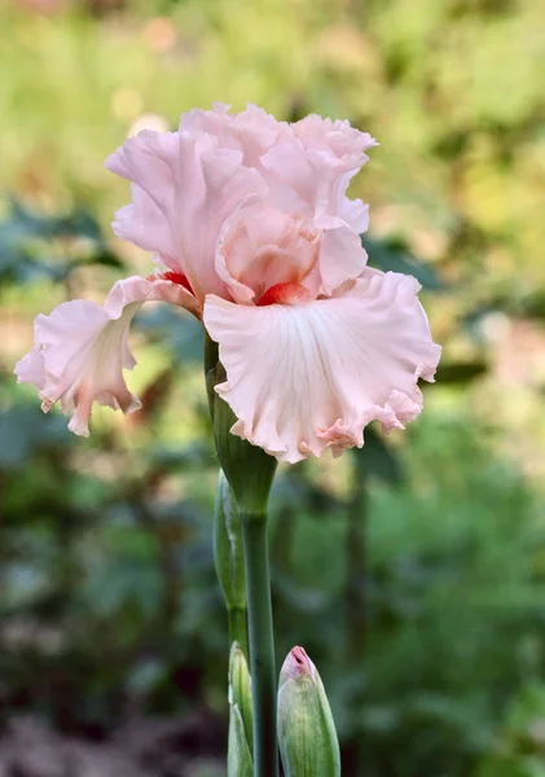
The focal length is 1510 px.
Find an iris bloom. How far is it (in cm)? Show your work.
Location: (253, 284)
Opposite edges: (117, 222), (435, 365)
Size in pixels = sqrt((435 - 117)^2 + (365 - 222)^2) = 349 px
Physical size: about 11.5 cm
Distance from the camera = focal length * physical size / size in pixels = 1510 * 11.5 / 349 = 49.8 cm
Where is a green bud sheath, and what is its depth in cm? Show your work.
Location: (234, 448)
Opposite edges: (206, 336), (260, 514)
Size in pixels = sqrt((260 - 206)^2 + (514 - 336)^2) = 186 px
Physical size: about 6.1 cm
Distance from the camera = focal length * physical size / size in pixels = 1510 * 6.1 / 186 = 49.5 cm
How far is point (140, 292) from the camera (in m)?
0.485
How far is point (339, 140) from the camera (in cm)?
51.0
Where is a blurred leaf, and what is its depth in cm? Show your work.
Location: (400, 262)
Opposite edges: (361, 241), (443, 285)
Size in pixels = sqrt((443 - 361)^2 + (285 - 241)^2) = 93 px
Physical size: about 5.6 cm
Distance from the camera = focal length * physical size / size in pixels = 1510 * 5.6 / 93 = 90.9 cm
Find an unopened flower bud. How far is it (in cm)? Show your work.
Location: (228, 548)
Opposite edges: (220, 470), (236, 609)
Size in pixels = sqrt((236 - 220)^2 + (609 - 470)^2) = 140 px
Physical size: about 5.0 cm
Distance from the camera = focal length * physical size / size in pixels = 1510 * 5.0 / 140 = 53.9 cm
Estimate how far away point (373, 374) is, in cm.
47.5
